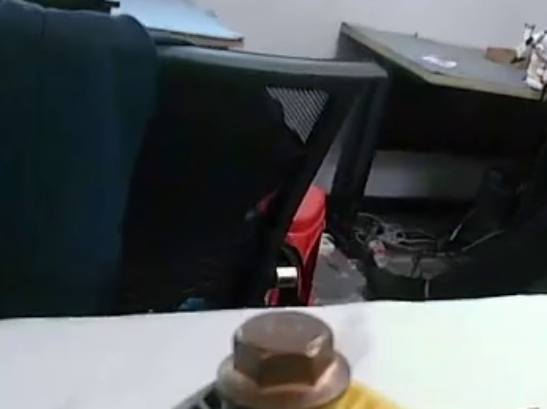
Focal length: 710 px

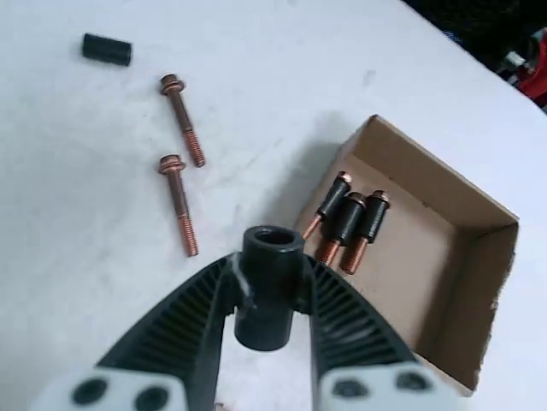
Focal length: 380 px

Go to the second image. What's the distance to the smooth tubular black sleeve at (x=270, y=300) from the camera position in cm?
Approx. 13 cm
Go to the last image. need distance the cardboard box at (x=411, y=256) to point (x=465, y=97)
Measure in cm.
Approx. 21 cm
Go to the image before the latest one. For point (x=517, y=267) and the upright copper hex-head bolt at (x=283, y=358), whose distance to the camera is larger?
Point (x=517, y=267)
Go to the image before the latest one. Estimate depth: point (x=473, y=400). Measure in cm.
Approx. 54 cm
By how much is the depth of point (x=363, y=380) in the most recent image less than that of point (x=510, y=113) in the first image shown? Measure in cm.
276 cm
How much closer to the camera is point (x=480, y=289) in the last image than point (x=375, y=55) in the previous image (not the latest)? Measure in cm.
240 cm
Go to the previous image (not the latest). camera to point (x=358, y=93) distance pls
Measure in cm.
Approx. 73 cm
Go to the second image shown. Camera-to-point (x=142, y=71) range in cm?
Approx. 31 cm
